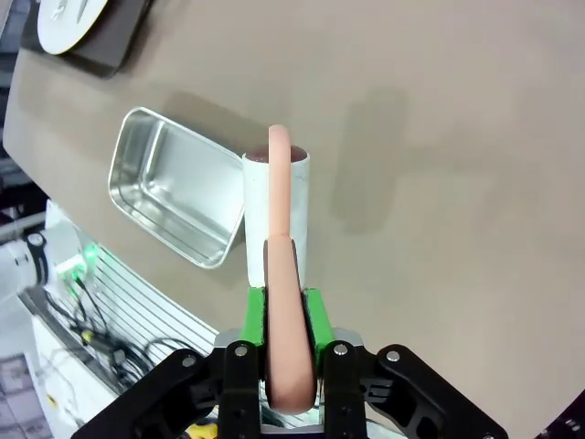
**What distance is the point at (527, 119) from the camera at in inches? Round it.**
10

**What distance is the point at (336, 258) from the camera at in inches? Round it.**
14

**What distance is the roll @ (257, 219) from the camera at in inches? Round it.**
8

